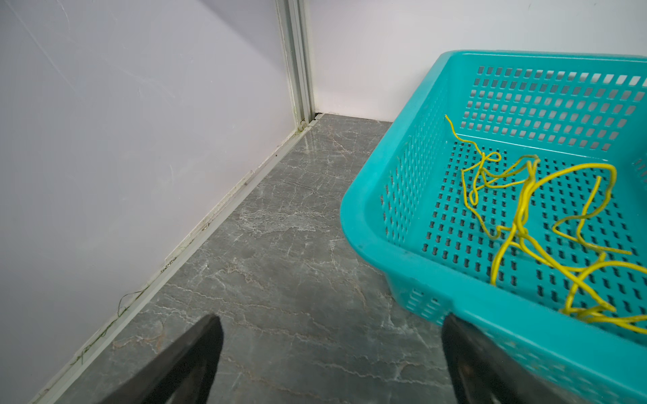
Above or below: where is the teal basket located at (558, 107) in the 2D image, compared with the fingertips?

Above.

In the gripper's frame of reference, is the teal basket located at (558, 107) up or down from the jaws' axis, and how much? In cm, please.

5.7cm up.

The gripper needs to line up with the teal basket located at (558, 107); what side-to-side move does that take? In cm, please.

28.9cm to the right.

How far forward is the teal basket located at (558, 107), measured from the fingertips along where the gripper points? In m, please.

Around 0.235m.

